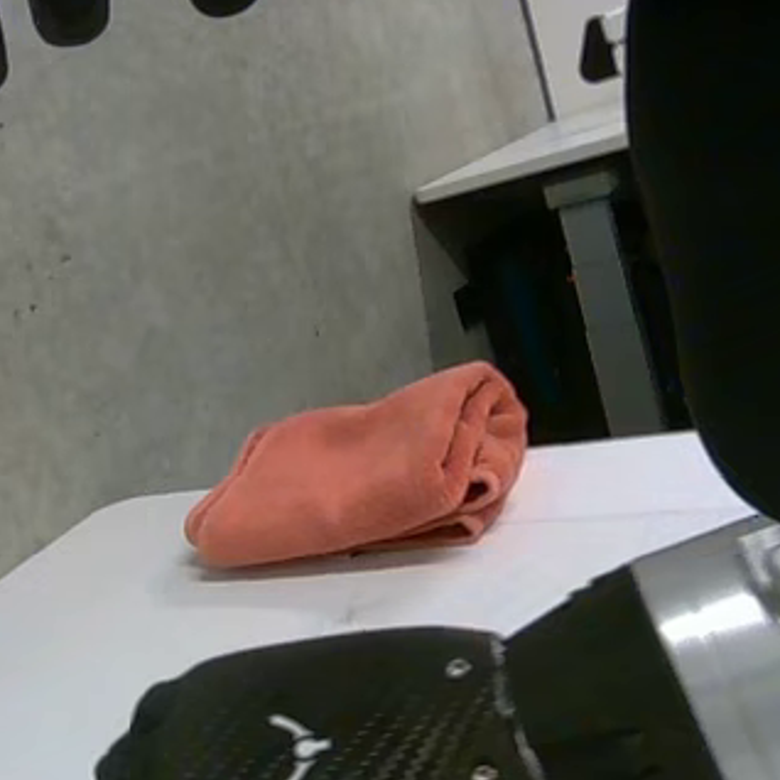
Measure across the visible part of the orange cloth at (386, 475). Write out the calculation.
Physical span ≈ 24.7 cm
Edge pixels: (187, 536), (528, 432)
Span in pixels = √((528 - 187)² + (536 - 432)²) = 357 px
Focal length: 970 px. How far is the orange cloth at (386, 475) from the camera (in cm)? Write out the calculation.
Distance from the camera = focal length × physical span / span in pixels = 970 × 24.7 / 357 = 67.1 cm
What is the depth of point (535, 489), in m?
0.655
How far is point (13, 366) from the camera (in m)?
0.902
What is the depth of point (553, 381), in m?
1.904
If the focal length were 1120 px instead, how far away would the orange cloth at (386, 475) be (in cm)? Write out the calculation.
Distance from the camera = focal length × physical span / span in pixels = 1120 × 24.7 / 357 = 77.5 cm
